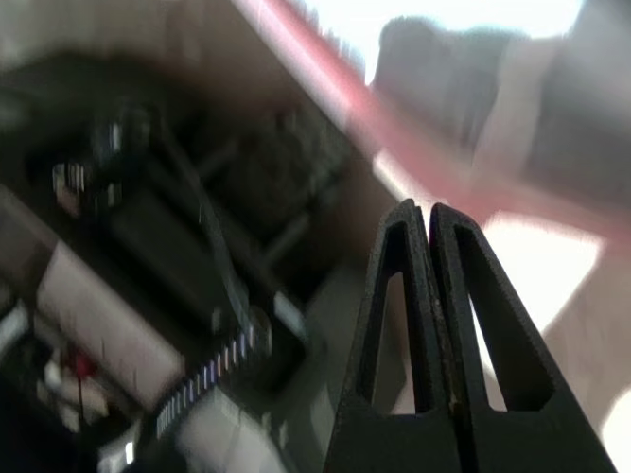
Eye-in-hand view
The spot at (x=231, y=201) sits 17.4 in from the camera.
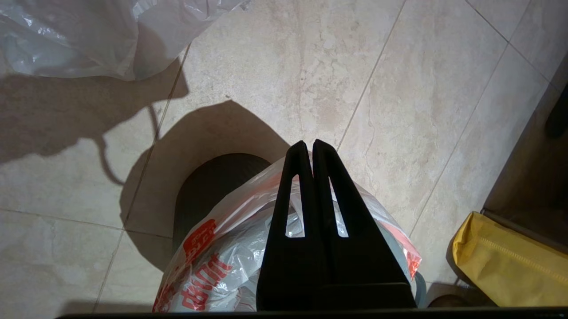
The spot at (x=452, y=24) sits 21.8 in from the camera.
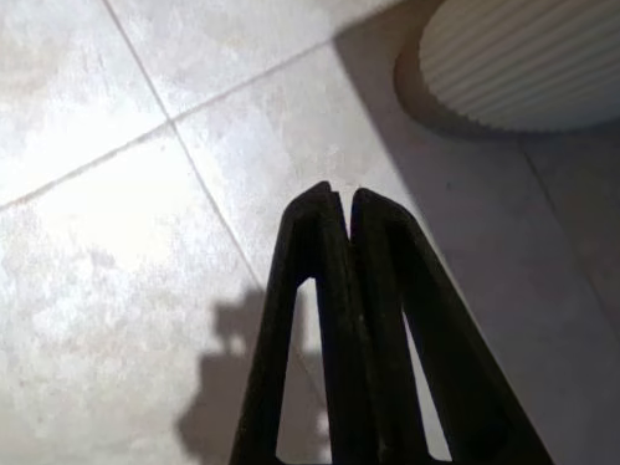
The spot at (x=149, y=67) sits 29.7 in from the camera.
